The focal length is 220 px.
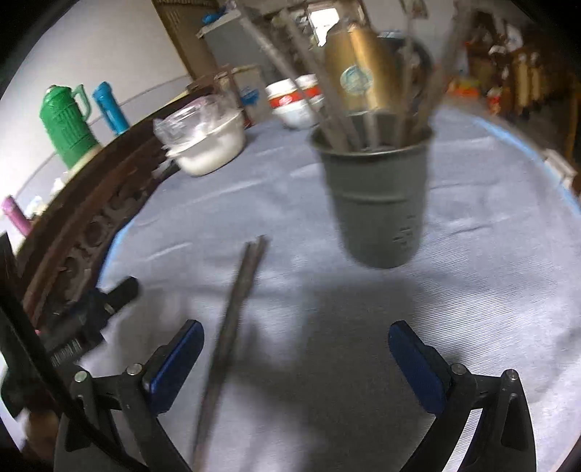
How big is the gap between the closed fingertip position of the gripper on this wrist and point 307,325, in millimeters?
35

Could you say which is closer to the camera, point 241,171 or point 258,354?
point 258,354

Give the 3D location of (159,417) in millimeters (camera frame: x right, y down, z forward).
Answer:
(-122, 147, 135)

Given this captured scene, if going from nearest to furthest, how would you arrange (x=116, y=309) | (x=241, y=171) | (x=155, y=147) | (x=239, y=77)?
(x=116, y=309)
(x=241, y=171)
(x=155, y=147)
(x=239, y=77)

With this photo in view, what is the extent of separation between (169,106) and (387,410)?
841 millimetres

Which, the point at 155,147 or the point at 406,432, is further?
the point at 155,147

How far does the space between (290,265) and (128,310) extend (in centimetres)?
23.6

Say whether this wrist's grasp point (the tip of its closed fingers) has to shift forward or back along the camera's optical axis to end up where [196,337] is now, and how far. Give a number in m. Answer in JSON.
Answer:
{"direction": "back", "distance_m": 0.032}

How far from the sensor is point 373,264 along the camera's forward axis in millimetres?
168

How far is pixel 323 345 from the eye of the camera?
0.482ft

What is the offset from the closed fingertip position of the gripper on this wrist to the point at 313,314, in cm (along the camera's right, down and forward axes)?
(1.4, 0.8, 3.5)

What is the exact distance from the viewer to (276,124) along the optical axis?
0.518 meters

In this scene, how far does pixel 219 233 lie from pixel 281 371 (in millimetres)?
188

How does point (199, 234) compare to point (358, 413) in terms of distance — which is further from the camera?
point (199, 234)

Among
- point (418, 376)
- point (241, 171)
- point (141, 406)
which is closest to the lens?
point (141, 406)

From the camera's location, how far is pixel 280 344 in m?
0.156

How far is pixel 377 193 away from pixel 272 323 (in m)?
0.121

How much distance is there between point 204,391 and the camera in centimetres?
14.4

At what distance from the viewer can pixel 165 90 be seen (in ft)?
4.578

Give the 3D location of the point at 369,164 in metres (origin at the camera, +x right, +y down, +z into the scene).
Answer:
(0.039, -0.046, 0.102)

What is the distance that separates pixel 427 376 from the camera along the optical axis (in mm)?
64

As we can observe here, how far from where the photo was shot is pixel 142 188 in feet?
1.607

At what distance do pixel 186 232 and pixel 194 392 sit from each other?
0.228m

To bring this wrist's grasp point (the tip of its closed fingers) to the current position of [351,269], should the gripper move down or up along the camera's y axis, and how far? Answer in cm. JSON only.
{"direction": "up", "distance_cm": 2.6}

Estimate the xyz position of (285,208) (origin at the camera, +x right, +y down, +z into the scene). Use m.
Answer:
(-0.010, -0.055, 0.259)

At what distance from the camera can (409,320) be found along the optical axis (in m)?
0.136

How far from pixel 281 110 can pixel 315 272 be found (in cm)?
37.3
